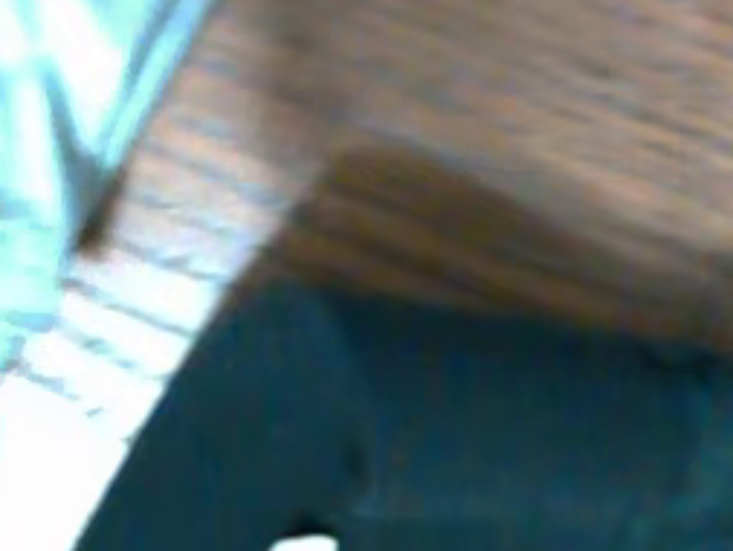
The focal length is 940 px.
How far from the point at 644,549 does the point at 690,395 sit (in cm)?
3.5

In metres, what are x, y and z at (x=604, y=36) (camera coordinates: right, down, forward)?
(0.044, -0.044, 0.180)

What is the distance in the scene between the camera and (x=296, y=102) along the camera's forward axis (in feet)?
0.602

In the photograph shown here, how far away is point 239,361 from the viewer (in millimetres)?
183

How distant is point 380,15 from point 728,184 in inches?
2.91

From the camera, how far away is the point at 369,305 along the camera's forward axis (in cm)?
18.6

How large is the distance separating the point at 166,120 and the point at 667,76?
96 mm

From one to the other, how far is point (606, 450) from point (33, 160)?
11.8 cm

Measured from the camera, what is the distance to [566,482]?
0.183 meters

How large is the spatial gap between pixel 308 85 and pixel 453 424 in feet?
0.232

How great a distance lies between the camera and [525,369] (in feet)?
0.593

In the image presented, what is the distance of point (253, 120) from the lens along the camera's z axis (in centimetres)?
18.4

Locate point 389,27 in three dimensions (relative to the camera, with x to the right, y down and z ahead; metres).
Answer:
(0.004, -0.046, 0.181)

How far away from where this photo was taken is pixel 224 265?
18.9 cm

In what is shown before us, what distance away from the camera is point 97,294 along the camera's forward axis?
0.191 m

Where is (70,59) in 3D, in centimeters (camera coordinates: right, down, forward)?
(-5.0, -3.6, 15.9)

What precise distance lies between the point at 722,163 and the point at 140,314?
11.8cm

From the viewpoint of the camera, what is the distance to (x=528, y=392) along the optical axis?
7.09 inches

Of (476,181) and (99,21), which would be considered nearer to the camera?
(99,21)

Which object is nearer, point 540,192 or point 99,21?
point 99,21
